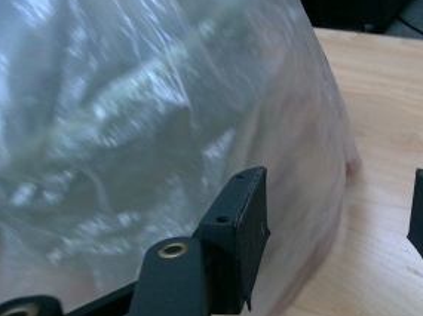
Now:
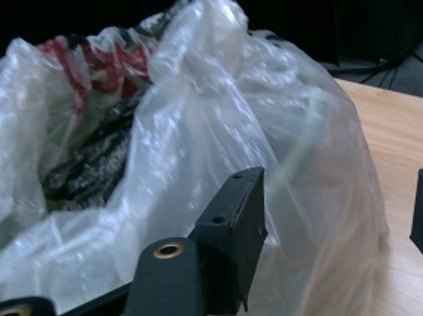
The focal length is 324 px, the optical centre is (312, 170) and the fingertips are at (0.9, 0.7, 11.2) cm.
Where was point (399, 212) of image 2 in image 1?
[374, 148]
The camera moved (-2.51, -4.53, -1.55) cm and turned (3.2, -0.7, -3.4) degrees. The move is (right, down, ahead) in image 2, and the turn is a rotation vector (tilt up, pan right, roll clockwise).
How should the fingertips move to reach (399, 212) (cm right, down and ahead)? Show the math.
Match in image 1: (374, 148)
Lens distortion: small
Corrected for the turn = (374, 148) rotated by (-3.2, 0.7, 3.4) degrees = (379, 170)
Shift in y = 170 - 212 = -42 px
Pixels from centre = 170 - 170 = 0 px
Depth = (focal length * move down - pixels from centre * move ahead) / shift = (324 * (-4.53) - 0 * (-1.55)) / (-42) = (-1467.72 - 0) / (-42) = -1467.72 / (-42) = 34.9 cm
Right of the camera = (x - centre x) * depth / focal length = (399 - 312) * 34.9 / 324 = 9.4 cm
Down from the camera = (y - centre y) * depth / focal length = (212 - 170) * 34.9 / 324 = 4.5 cm
From the fingertips = (right, down, depth) - fingertips = (9.4, 4.5, 34.9) - (0.9, 0.7, 11.2) = (8.5, 3.8, 23.7) cm
Between the fingers? no
